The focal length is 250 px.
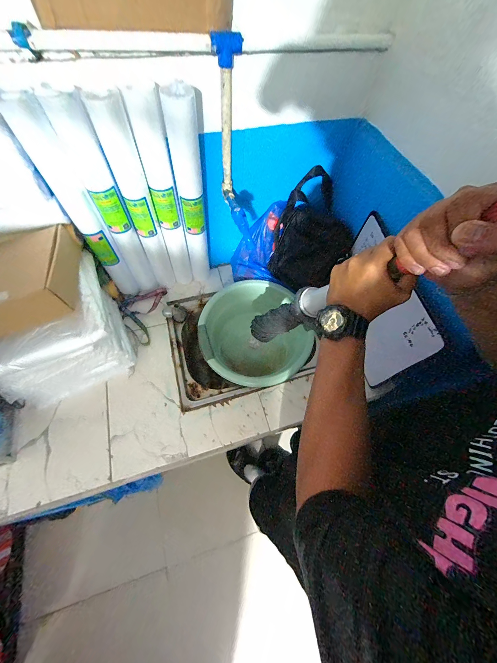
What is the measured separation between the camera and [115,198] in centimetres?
55.4

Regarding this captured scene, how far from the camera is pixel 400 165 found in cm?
57.2

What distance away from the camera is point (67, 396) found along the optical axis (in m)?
0.63

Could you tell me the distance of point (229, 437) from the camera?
0.64 m

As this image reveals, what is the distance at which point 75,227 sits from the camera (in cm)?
58.7

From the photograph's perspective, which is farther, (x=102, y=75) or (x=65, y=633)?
(x=65, y=633)

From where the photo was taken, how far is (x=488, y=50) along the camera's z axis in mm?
397

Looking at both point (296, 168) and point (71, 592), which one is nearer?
point (296, 168)

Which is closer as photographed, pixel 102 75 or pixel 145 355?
pixel 102 75

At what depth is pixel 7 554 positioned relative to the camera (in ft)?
3.14

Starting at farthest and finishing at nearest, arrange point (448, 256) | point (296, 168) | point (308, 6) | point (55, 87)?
point (308, 6), point (296, 168), point (55, 87), point (448, 256)

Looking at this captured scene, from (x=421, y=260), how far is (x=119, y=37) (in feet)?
1.89

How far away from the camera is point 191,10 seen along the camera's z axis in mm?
392

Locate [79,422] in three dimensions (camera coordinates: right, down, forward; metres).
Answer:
(-0.438, 0.237, 0.640)

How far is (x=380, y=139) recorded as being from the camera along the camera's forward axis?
59.7cm

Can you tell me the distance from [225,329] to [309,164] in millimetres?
555

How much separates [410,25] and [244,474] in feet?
5.09

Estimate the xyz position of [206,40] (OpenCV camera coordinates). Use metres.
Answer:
(-0.072, -0.493, 0.422)

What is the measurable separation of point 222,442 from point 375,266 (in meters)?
0.54

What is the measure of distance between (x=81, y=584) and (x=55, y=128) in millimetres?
1754

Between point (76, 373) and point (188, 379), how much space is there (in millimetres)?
271

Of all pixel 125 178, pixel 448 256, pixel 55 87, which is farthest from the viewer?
pixel 125 178

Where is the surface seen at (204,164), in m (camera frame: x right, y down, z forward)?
(-0.111, -0.414, 0.618)
